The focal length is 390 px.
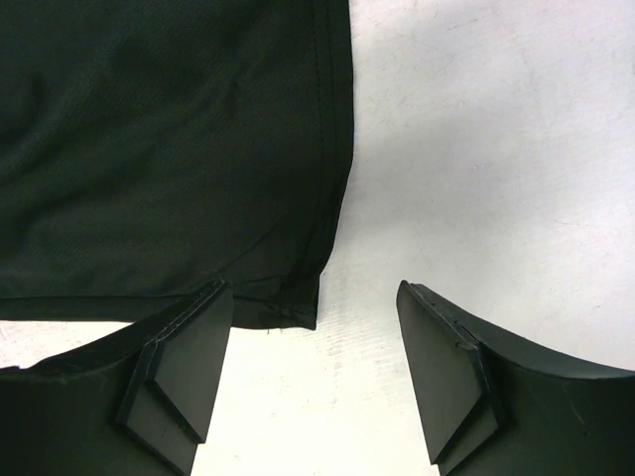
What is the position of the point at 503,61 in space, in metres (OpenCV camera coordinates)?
(0.077, -0.072, 0.159)

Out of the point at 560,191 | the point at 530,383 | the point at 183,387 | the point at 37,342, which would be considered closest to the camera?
the point at 530,383

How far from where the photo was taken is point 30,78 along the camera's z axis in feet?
0.531

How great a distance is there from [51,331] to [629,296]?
304 mm

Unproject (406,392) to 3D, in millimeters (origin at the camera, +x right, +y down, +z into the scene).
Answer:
(52, 89, 222)

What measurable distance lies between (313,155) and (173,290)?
99mm

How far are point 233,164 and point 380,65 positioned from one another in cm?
7.5

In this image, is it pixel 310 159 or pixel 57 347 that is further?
pixel 57 347

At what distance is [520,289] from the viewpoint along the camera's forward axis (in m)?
0.196

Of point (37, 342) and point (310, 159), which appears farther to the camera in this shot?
point (37, 342)

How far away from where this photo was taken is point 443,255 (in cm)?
19.0

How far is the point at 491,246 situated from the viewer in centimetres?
18.8

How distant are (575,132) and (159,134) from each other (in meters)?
0.182

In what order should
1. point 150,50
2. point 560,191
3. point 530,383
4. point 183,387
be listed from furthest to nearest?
point 560,191 → point 150,50 → point 183,387 → point 530,383

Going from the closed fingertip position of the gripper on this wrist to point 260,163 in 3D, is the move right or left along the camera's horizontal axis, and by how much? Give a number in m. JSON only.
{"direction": "left", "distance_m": 0.022}

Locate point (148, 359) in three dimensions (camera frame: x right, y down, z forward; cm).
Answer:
(-3.4, 2.5, 7.9)

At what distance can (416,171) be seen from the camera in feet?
0.577

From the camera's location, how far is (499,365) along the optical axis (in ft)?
0.230

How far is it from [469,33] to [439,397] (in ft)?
0.454

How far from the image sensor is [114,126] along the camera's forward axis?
169 mm

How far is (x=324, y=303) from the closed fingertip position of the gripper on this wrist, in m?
0.055

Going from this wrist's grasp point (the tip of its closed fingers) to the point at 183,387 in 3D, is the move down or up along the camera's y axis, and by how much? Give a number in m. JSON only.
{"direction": "down", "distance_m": 0.019}

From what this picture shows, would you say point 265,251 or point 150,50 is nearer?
point 150,50

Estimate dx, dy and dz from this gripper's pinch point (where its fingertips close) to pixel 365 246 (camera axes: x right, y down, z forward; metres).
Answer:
(0.027, -0.014, 0.040)

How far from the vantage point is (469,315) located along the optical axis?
0.103m

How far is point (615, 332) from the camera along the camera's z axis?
205mm
